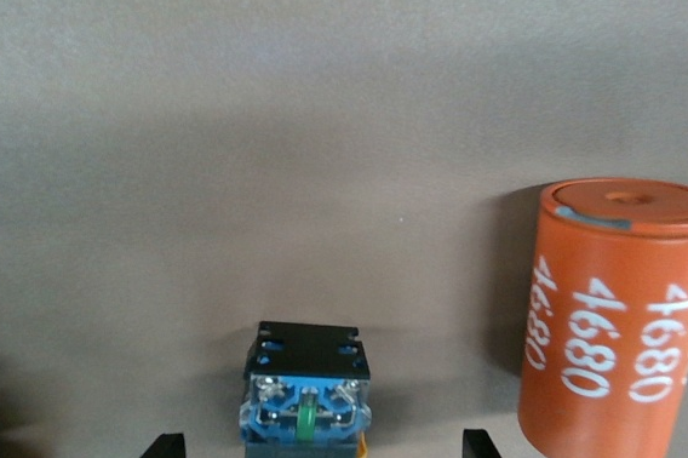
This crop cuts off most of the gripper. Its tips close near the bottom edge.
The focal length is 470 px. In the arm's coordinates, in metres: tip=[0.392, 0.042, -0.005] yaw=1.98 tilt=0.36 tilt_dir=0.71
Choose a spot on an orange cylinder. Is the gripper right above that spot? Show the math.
Orange cylinder: at (631, 247)
Where the gripper would land: (326, 442)
Error right in the image ≈ 0.074 m
Error up in the image ≈ 0.081 m
Image right, in the arm's axes = (cos(yaw), sin(yaw)) = (cos(1.98), sin(1.98)) = (-0.398, 0.917)
Image up, in the arm's axes = (-sin(yaw), cos(yaw)) = (-0.917, -0.398)
Move = error right × image right + error up × image up = 0.074 × (-0.398, 0.917) + 0.081 × (-0.917, -0.398) = (-0.104, 0.036) m
New position = tip + move = (0.392, 0.042) + (-0.104, 0.036) = (0.288, 0.078) m
Distance to move = √((-0.104)² + 0.036²) = 0.110 m
Lined up (within 0.02 m)? 0.110 ≥ 0.02, so no
